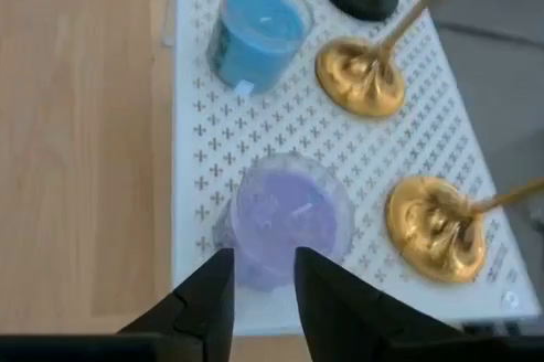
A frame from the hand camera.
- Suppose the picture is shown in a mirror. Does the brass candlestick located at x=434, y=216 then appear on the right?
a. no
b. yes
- a
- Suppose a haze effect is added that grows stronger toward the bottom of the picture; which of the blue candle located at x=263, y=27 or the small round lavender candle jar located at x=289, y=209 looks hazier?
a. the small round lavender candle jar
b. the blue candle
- a
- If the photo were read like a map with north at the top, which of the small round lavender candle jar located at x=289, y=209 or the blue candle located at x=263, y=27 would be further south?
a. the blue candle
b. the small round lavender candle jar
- b
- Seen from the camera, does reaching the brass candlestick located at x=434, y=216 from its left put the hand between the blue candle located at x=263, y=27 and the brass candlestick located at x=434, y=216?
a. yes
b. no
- a
